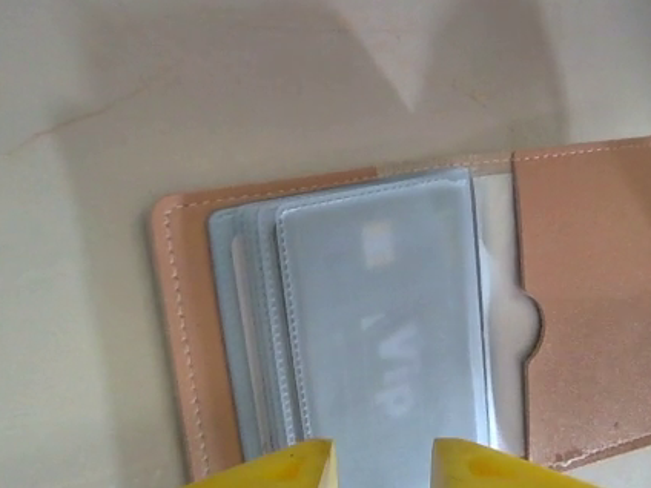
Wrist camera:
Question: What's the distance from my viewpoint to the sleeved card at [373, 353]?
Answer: roughly 0.149 m

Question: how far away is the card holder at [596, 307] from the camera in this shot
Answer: roughly 0.180 m

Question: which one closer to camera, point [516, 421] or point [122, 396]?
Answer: point [122, 396]

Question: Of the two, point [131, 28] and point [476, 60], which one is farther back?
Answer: point [476, 60]

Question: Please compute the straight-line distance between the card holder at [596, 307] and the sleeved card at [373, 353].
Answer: roughly 0.078 m

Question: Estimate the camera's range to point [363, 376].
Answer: roughly 0.148 m

